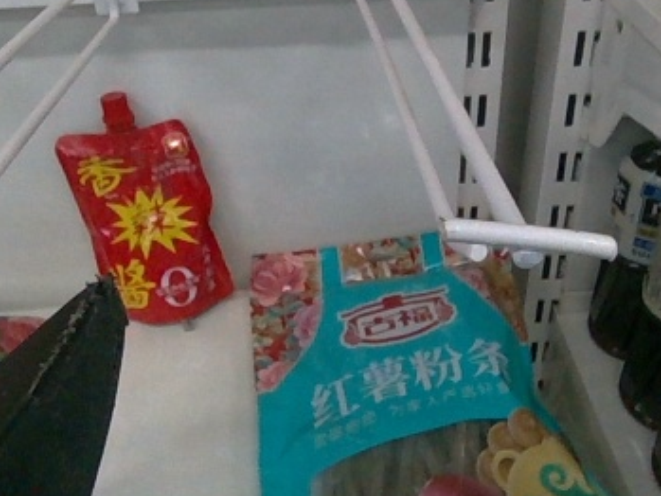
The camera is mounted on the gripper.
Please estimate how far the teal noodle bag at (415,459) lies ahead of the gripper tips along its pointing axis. 19.1 cm or so.
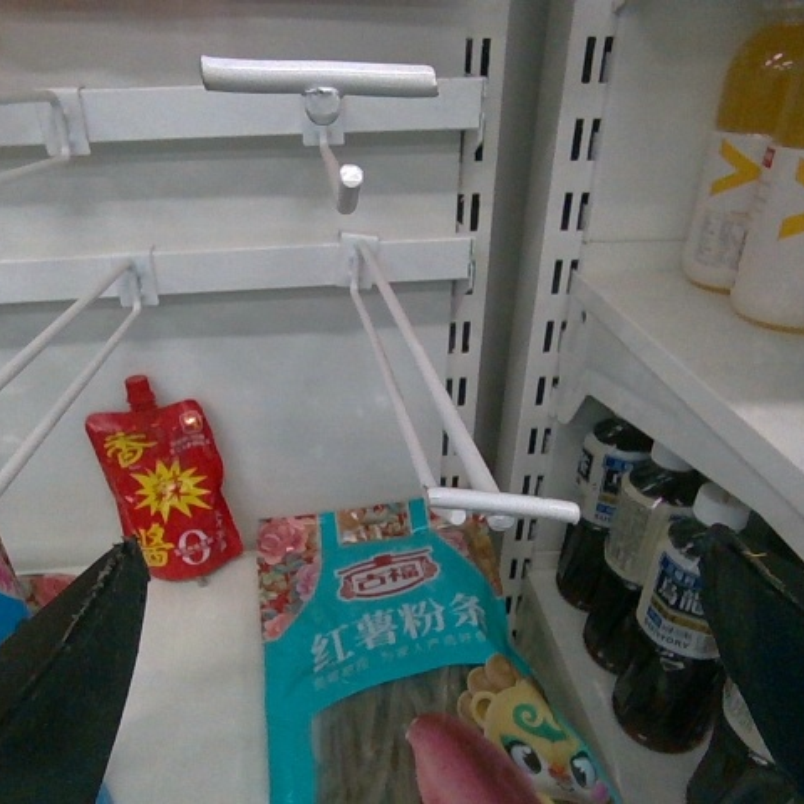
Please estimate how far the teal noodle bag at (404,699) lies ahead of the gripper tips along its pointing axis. 19.1 cm or so.
